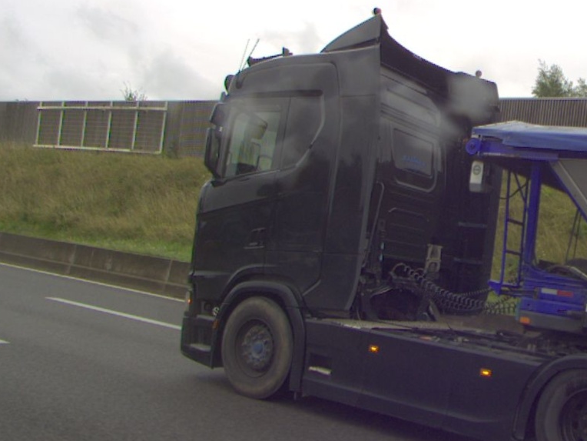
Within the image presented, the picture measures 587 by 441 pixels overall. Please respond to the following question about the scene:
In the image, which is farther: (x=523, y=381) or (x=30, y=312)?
(x=30, y=312)

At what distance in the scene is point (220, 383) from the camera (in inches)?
344

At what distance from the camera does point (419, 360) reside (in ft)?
21.6

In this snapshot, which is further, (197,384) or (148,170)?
(148,170)

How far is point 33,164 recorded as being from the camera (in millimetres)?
39972

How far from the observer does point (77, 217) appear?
103ft

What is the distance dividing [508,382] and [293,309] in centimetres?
250

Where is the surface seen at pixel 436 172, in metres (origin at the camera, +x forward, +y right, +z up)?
(6.85, 1.29, 0.43)

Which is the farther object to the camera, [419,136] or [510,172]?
[510,172]

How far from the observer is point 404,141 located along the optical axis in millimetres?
7089

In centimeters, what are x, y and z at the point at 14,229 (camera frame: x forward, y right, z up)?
(3290, -1055, -44)

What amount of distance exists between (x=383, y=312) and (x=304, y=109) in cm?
234

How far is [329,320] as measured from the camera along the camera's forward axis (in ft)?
24.3

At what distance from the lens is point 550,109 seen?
8.64 m

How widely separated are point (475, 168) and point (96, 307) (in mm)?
10627

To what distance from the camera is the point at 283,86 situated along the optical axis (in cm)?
866

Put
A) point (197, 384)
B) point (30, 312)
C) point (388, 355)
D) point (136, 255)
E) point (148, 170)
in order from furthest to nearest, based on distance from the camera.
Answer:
point (148, 170) → point (136, 255) → point (30, 312) → point (197, 384) → point (388, 355)

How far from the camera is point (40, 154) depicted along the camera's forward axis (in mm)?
40814

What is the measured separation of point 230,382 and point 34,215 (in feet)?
85.4

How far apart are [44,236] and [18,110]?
55.6ft

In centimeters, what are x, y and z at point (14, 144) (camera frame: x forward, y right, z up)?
(4621, -1466, 384)

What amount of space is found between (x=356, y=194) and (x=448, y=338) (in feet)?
5.19

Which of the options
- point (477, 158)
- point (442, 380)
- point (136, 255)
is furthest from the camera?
point (136, 255)
